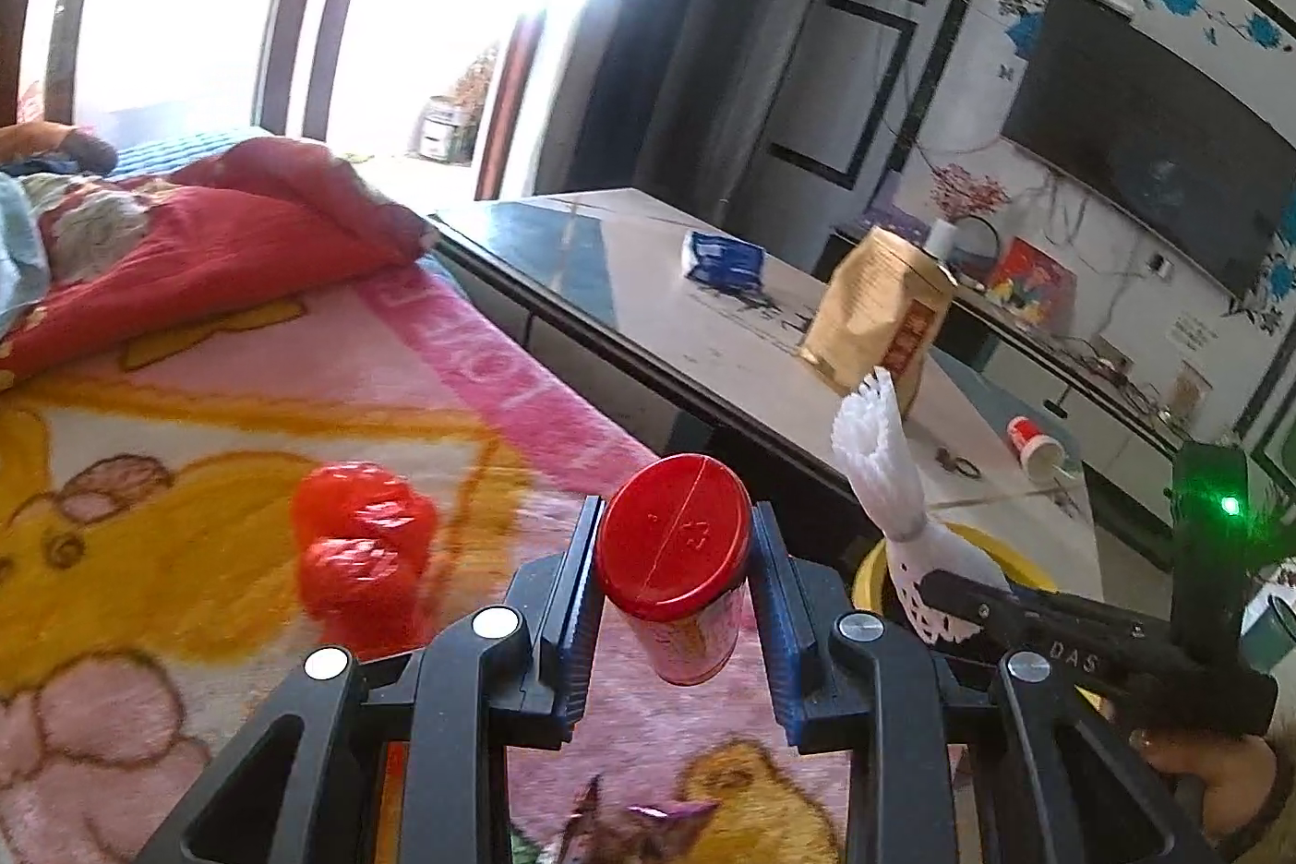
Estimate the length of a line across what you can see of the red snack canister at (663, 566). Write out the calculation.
Actual size ≈ 2.7 cm
Edges: (595, 559), (744, 576)
Size in the image = √((744 − 595)² + (576 − 559)²) = 150 px
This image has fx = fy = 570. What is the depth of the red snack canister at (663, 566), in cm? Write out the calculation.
Depth = focal length × actual size ÷ size in the image = 570 × 2.7 ÷ 150 = 10.3 cm
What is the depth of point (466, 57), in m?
2.30
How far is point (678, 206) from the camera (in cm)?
227.4
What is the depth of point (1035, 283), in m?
1.92
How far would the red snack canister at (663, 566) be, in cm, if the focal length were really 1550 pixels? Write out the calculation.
Depth = focal length × actual size ÷ size in the image = 1550 × 2.7 ÷ 150 = 27.9 cm
